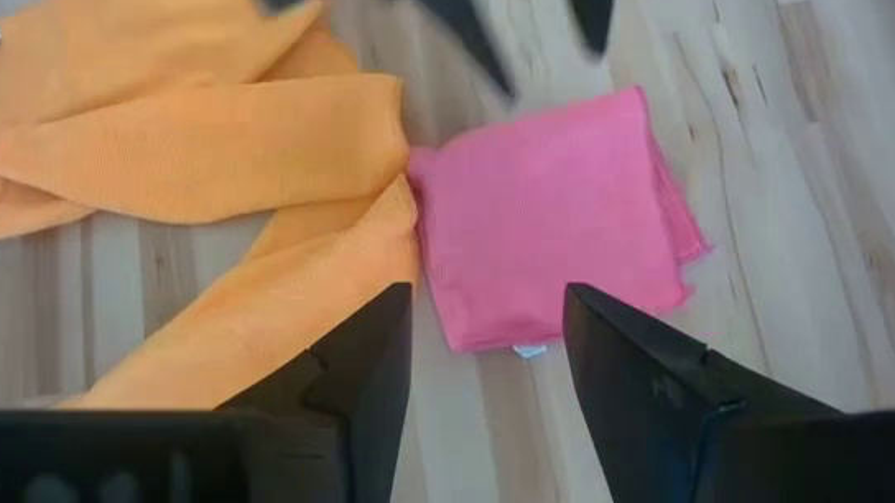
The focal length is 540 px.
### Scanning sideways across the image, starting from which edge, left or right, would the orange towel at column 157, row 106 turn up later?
Right

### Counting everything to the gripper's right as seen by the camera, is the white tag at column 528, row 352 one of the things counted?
Yes

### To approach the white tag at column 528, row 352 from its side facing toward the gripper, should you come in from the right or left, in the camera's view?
Left

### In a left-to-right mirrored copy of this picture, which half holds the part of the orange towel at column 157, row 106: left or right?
Right

